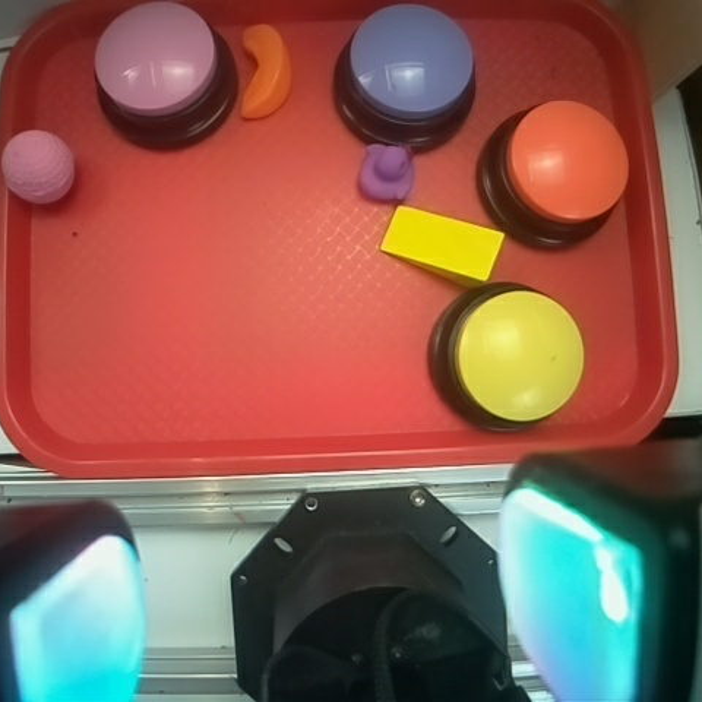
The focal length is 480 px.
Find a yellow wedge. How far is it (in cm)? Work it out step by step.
Location: (443, 243)
Edge pixels: (386, 230), (496, 260)
Size in pixels = sqrt((496 - 386)**2 + (260 - 230)**2) = 114 px
True size ~ 6.6 cm
Depth = focal length * true size / size in pixels = 480 * 6.6 / 114 = 27.8 cm
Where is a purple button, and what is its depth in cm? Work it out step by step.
Location: (408, 60)
Edge pixels: (341, 61), (473, 87)
Size in pixels = sqrt((473 - 341)**2 + (87 - 61)**2) = 135 px
True size ~ 7.7 cm
Depth = focal length * true size / size in pixels = 480 * 7.7 / 135 = 27.4 cm
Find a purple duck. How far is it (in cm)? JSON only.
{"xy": [386, 170], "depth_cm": 27.1}
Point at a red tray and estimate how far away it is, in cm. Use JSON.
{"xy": [321, 424], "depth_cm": 28.6}
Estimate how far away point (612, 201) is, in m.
0.265
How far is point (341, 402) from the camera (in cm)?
28.7
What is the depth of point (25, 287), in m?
0.286
